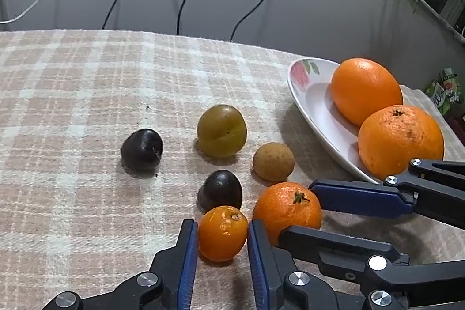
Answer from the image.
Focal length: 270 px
In the photo, is the smaller mandarin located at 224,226 right or left of the dark fruit located at 141,152?
Answer:
Right.
Does the orange fruit located at 364,88 have to shift right or left so it's in the horizontal middle of the photo?
Answer:
Left.
Regarding the picture, is the orange fruit located at 364,88 down or up from the smaller mandarin?
Answer:
Up.
quick depth q: does the orange fruit located at 364,88 need to go farther from the cam or closer to the cam to get to the smaller mandarin?
Answer:
Closer.
Imagine the robot picked up the orange fruit located at 364,88 and placed it at the dark fruit located at 141,152. Would it have moved the object closer to the camera or farther from the camera?
Answer:
Closer.
Is the dark fruit located at 141,152 narrow enough to fit between fingers with a 10 mm opening? Reply YES or NO.
Answer:
NO.
